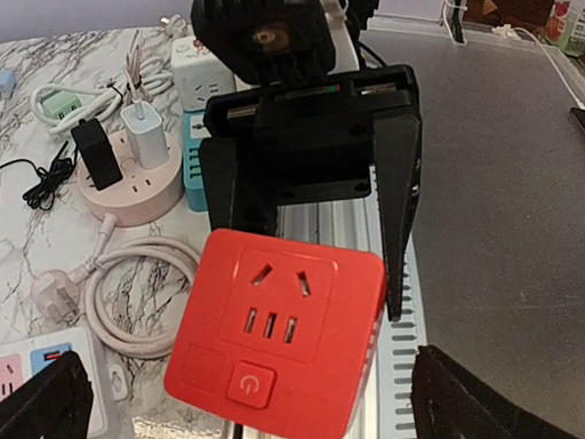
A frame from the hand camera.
1. To get to the red cube-shaped plastic socket block located at column 275, row 344, does the white adapter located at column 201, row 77 need to travel up or down in the frame?
Down.
2. If the white adapter stays put, does the red cube-shaped plastic socket block located at column 275, row 344 need a nudge closer to the camera or farther from the camera to meet it?
Farther.
3. What's the sideways direction that gets the gripper in line with the white adapter?
Left.
